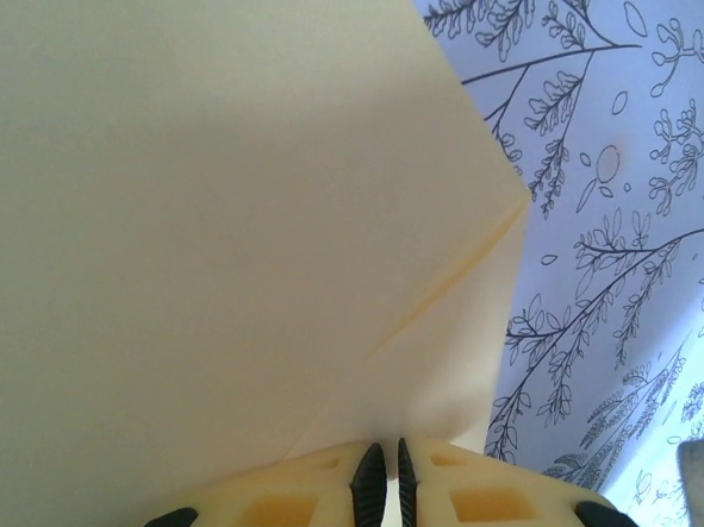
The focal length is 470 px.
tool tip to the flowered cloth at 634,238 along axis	5 cm
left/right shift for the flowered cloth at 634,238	7 cm to the right
